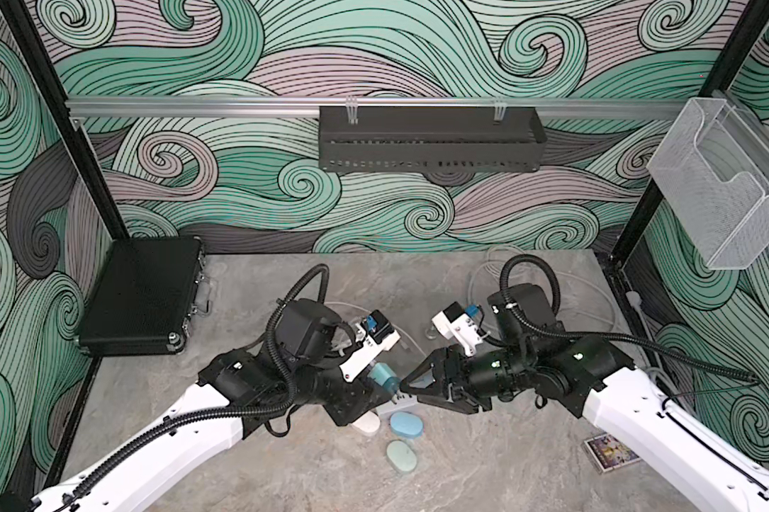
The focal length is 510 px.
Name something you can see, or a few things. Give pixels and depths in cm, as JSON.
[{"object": "blue earbud case", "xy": [405, 423], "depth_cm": 93.1}, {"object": "black carbon-pattern briefcase", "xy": [146, 292], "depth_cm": 109.1}, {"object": "green earbud case", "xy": [400, 454], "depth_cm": 90.4}]
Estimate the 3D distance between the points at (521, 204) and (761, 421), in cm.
60.1
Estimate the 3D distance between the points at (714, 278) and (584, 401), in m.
0.628
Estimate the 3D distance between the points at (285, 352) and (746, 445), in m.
0.838
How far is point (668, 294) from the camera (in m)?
1.100
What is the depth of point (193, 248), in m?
1.181
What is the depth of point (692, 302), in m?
1.026
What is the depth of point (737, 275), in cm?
90.7
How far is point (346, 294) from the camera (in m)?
1.165
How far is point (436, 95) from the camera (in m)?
0.968
